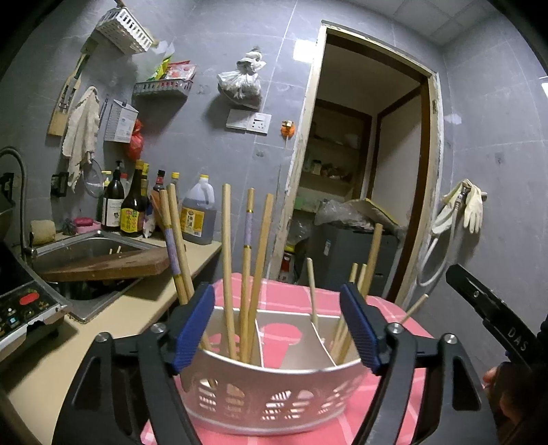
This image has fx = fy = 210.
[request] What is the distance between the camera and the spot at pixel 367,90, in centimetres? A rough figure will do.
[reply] 153 cm
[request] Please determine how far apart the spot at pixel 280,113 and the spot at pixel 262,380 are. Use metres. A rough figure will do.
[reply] 0.86 m
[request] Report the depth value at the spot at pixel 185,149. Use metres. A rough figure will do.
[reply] 0.76 m
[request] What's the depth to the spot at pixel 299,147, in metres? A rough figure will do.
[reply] 0.79 m
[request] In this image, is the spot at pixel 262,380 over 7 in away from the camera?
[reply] no
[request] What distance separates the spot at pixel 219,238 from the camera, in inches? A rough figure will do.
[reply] 32 in
